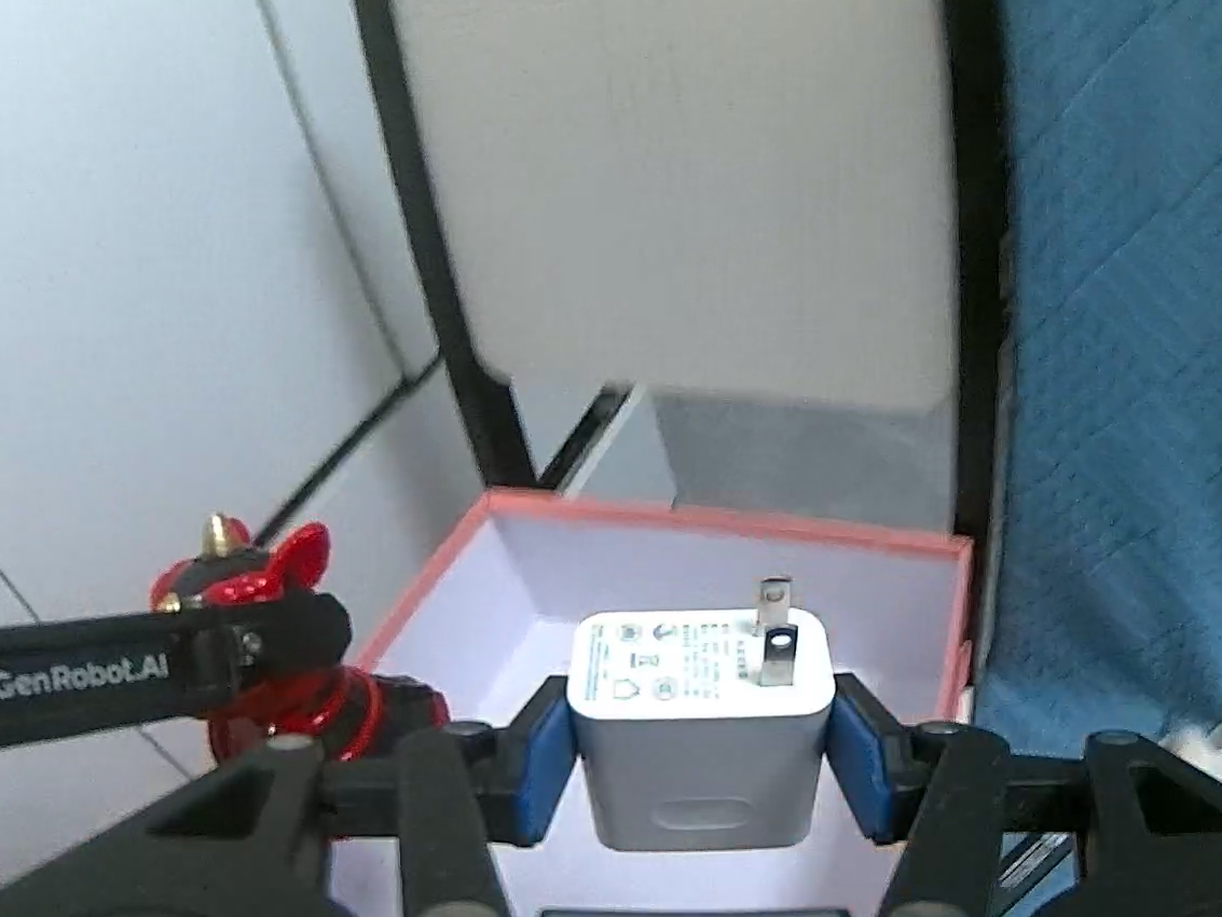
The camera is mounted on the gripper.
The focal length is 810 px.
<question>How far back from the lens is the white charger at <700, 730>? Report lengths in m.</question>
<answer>0.123 metres.</answer>
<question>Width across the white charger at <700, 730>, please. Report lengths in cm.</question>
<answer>roughly 4.2 centimetres</answer>
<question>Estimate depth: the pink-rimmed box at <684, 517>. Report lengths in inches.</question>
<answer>The camera is 18.6 inches from the pink-rimmed box at <684, 517>.</answer>
